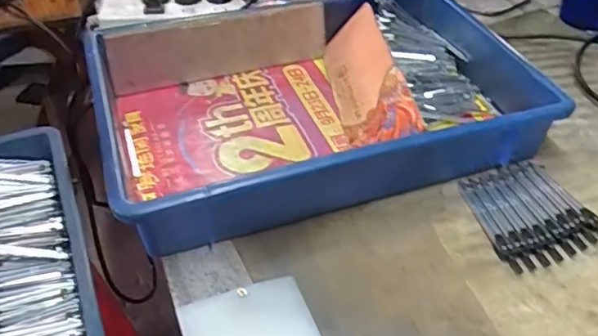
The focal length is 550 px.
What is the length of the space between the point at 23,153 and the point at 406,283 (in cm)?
51.8

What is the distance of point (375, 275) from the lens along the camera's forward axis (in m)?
0.442

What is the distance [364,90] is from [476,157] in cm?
13.5

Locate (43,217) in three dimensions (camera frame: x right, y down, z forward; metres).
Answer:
(-0.296, 0.058, 0.657)

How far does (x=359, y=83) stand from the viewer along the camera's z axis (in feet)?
1.895

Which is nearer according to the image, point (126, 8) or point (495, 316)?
point (495, 316)

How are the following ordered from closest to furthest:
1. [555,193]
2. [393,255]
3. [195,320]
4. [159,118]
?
[195,320] → [393,255] → [555,193] → [159,118]

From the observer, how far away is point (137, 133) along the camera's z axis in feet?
1.860

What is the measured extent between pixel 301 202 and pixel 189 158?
0.134 m

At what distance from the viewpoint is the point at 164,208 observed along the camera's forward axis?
407mm

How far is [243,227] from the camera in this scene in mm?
465

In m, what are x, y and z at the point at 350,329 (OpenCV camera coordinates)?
(0.039, 0.123, 0.412)

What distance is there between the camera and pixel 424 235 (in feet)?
1.563

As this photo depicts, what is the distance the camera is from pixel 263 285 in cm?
43.1

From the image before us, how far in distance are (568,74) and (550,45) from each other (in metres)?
0.071

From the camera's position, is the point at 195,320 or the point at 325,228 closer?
the point at 195,320

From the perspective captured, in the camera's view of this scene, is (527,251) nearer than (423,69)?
Yes

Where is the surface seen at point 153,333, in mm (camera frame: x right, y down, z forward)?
(-285, 327, 1089)

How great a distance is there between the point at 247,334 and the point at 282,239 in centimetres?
10.3

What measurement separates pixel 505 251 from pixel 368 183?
0.131m

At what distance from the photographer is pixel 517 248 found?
1.511 ft

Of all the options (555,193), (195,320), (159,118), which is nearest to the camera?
(195,320)

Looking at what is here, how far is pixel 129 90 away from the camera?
24.50 inches
